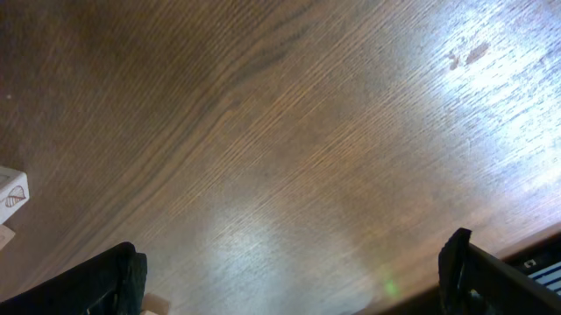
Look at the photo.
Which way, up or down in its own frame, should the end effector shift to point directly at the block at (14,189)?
Down.
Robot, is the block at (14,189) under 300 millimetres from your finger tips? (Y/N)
Y.
